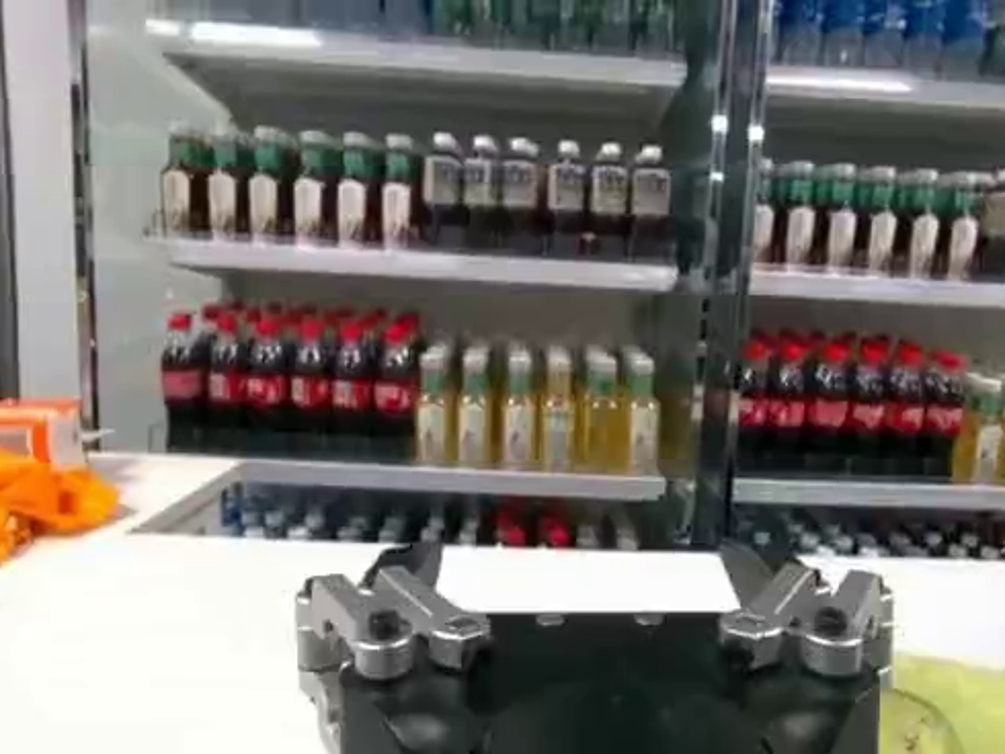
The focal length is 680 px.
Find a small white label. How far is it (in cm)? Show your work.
Pixel: (349, 189)
Edges: (351, 181), (351, 244)
Apparent size = 244 − 181 = 63 px
Actual size ≈ 10.5 cm
Distance from the camera = focal length × actual size / apparent size = 680 × 10.5 / 63 = 113.3 cm
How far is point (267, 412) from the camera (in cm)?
114.3
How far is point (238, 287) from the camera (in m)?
1.439
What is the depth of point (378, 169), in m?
1.149
